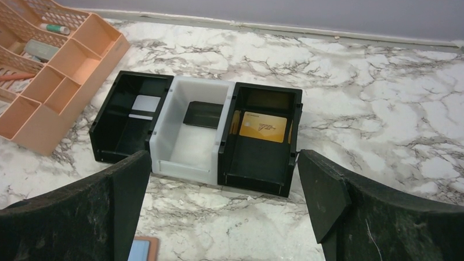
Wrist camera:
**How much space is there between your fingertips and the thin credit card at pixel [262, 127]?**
About 13.9 in

